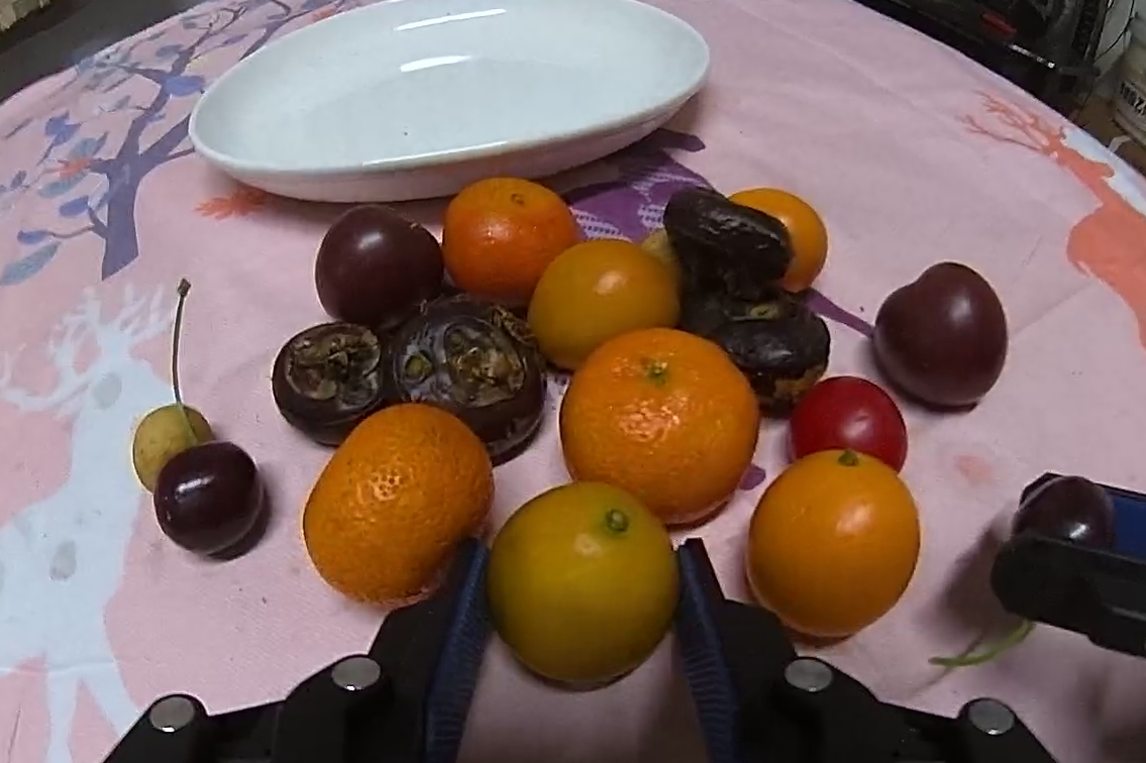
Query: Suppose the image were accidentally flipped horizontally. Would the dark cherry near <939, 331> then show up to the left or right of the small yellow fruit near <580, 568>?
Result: Left.
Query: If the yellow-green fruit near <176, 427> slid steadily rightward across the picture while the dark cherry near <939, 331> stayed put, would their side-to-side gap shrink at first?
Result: Yes.
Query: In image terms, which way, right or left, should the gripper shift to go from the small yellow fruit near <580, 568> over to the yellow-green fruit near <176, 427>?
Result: Left.
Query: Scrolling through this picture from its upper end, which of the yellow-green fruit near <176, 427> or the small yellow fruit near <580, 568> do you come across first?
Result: The yellow-green fruit.
